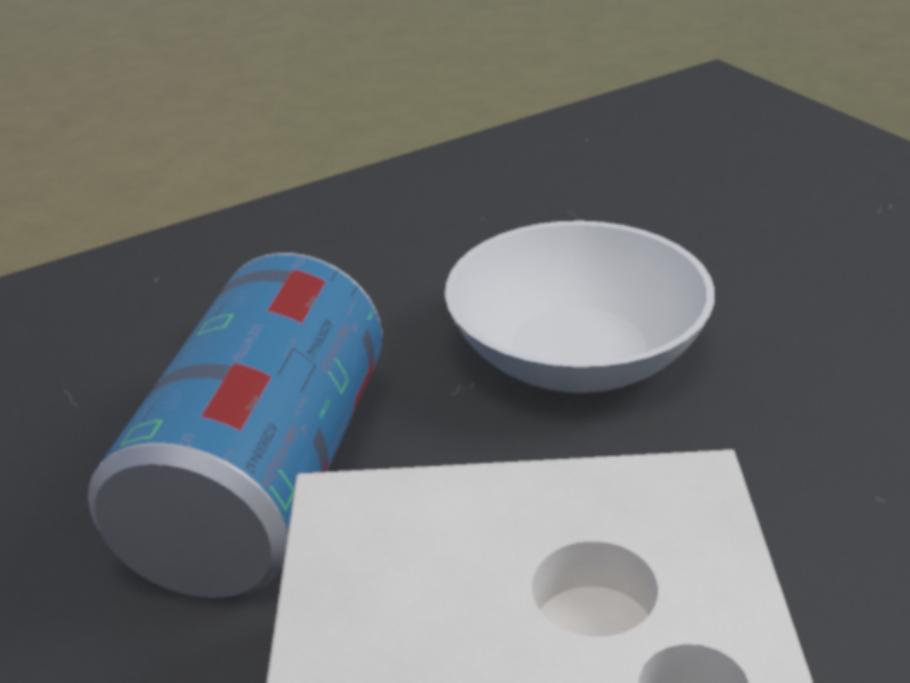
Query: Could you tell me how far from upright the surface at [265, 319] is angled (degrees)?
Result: 81 degrees.
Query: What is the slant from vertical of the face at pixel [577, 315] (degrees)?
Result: 89 degrees.
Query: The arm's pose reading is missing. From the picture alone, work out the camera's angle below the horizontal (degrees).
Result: 35 degrees.
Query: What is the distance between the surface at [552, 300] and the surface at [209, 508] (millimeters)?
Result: 209 mm.
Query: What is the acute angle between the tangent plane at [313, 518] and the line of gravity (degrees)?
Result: 90 degrees.
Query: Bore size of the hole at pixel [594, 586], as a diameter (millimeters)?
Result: 33 mm.
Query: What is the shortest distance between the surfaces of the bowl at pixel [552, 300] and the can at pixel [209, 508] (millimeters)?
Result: 29 mm.
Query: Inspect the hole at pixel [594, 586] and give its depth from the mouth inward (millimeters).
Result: 18 mm.
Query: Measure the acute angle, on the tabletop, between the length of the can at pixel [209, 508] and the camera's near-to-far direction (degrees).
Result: 14 degrees.
